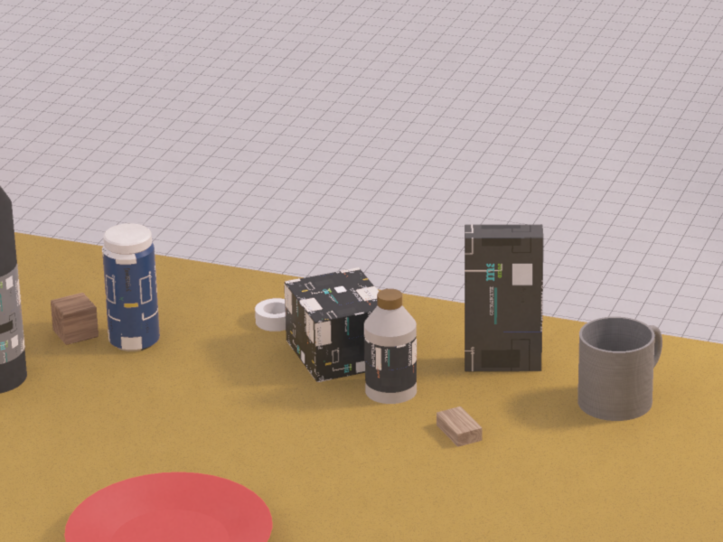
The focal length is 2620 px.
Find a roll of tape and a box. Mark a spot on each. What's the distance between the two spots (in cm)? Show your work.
Roll of tape: at (271, 314), depth: about 329.3 cm
Box: at (503, 297), depth: about 314.5 cm
Difference across the image: about 28.5 cm
Depth difference = 329.3 - 314.5 = 14.8 cm
Straight-line distance = sqrt(difference across the image^2 + depth difference^2) = sqrt(28.5^2 + 14.8^2) = 32.1 cm
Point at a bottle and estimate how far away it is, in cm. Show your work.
Position in the image: (390, 350)
Edges: (390, 288), (390, 403)
Size in pixels = 403 - 288 = 115 px
Physical size: about 14.0 cm
Distance = focal length * physical size / size in pixels = 2620 * 14.0 / 115 = 319.0 cm
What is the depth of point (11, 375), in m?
3.167
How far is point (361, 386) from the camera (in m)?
3.168
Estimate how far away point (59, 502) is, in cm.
294.8
